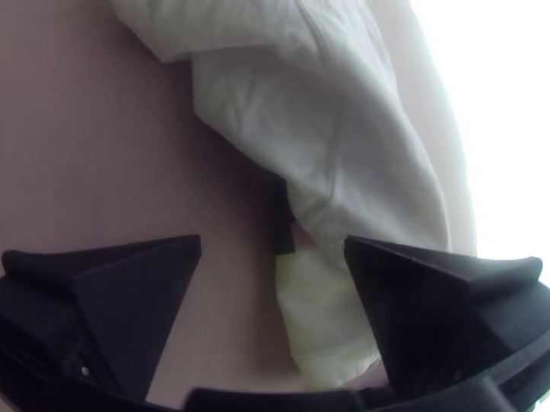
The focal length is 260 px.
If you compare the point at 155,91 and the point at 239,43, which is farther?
the point at 155,91

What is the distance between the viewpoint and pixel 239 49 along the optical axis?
0.338 feet

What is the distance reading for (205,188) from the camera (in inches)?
6.14

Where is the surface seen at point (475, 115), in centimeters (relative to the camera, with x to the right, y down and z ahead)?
(42.2, -17.4, 40.6)

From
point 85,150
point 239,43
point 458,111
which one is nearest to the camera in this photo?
point 239,43

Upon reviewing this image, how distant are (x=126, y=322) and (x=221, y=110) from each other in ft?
0.314

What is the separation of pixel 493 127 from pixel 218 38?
1.811 feet

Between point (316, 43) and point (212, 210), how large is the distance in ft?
0.364

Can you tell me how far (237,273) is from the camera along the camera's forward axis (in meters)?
0.165

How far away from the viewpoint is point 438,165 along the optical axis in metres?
0.298

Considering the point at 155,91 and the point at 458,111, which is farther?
the point at 458,111

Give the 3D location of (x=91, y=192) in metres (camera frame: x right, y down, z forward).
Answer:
(-0.104, -0.004, 0.123)

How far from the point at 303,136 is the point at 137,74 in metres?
0.113

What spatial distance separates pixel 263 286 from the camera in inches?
6.83

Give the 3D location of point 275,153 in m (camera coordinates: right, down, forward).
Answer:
(0.000, -0.024, 0.117)

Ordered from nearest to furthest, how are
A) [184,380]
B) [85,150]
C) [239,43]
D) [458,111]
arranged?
[239,43] < [85,150] < [184,380] < [458,111]

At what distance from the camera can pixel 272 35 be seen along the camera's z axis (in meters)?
0.094

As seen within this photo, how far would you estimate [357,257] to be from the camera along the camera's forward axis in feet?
0.333

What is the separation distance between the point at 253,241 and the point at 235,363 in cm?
9.1

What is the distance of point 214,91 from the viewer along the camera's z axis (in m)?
0.112

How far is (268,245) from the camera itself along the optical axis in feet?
0.576

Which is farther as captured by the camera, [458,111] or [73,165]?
[458,111]
